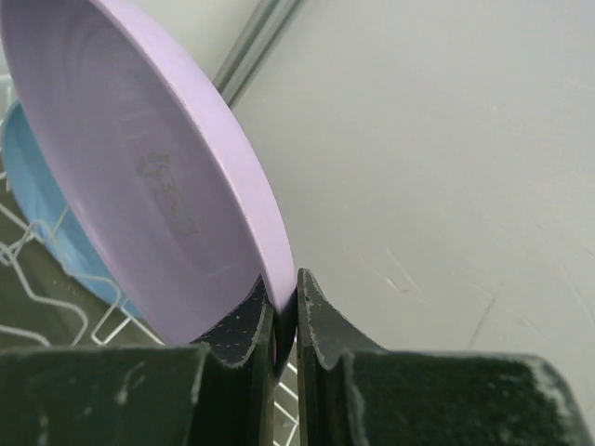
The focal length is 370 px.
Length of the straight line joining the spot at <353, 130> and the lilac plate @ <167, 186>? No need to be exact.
About 11 inches.

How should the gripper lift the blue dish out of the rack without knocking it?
Grip it firmly by the rim and lift it clear of the wires before moving it sideways.

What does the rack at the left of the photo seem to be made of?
It seems to be made of wire with a pale coating.

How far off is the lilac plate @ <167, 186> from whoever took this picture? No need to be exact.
Roughly 7 inches.

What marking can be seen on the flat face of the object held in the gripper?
There is a faint, slightly raised-looking mark near the middle of its face.

